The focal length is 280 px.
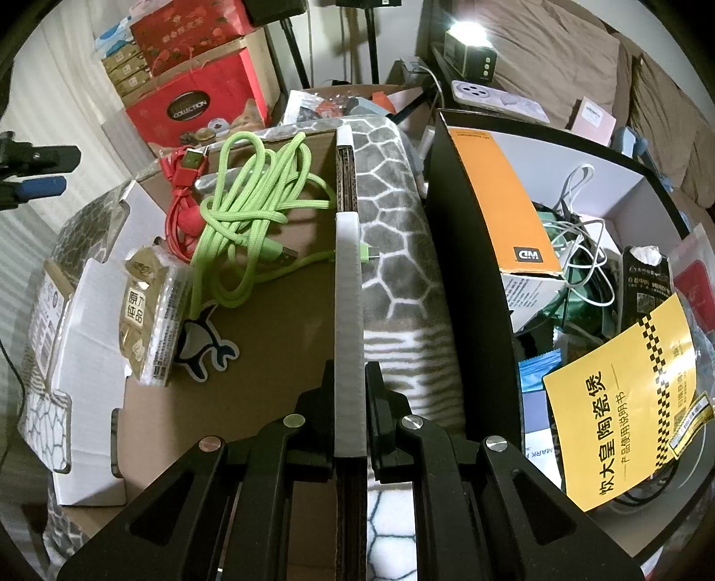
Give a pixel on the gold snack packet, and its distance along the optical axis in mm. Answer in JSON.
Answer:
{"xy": [150, 313], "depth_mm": 124}

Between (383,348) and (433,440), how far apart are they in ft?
0.27

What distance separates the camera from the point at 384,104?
21.27 inches

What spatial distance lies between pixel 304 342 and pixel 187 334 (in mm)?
82

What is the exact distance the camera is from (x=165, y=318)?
0.13m

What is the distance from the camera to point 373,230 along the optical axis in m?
0.19

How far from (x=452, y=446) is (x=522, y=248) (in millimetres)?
94

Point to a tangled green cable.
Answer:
(255,214)

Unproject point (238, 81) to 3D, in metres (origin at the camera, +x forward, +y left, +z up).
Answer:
(0.427, 0.245, 0.471)

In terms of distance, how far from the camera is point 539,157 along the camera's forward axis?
7.21 inches

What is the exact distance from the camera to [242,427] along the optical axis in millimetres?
131

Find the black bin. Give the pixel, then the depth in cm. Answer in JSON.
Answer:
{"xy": [465, 277], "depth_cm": 13.8}

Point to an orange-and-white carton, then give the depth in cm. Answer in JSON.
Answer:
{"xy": [505, 201], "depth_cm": 12.7}

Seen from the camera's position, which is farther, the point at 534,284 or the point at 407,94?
the point at 407,94

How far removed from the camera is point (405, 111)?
52.1 centimetres

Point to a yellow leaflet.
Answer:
[626,402]

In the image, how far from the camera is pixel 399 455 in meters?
0.07

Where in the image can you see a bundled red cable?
(181, 210)

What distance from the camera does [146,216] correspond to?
174 millimetres

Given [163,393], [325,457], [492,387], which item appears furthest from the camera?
[163,393]

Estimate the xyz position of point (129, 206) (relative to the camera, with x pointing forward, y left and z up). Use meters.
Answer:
(0.154, 0.172, 0.071)

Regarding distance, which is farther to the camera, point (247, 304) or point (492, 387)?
point (247, 304)

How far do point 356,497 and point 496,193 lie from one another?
0.16 meters
